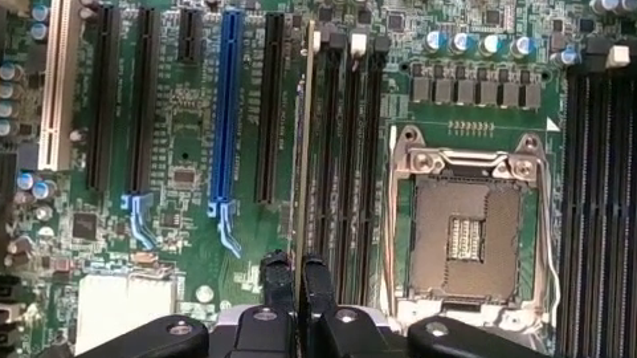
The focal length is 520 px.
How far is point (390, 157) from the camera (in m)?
0.246
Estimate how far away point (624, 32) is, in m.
0.244
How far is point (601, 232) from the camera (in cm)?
23.9
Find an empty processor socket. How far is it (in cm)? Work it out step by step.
Location: (468, 234)
Opposite edges: (461, 298), (469, 180)
Size in pixels = √((469 − 461)² + (298 − 180)²) = 118 px
Physical size ≈ 5.5 cm
Distance = focal length × physical size ÷ size in pixels = 520 × 5.5 ÷ 118 = 24.2 cm
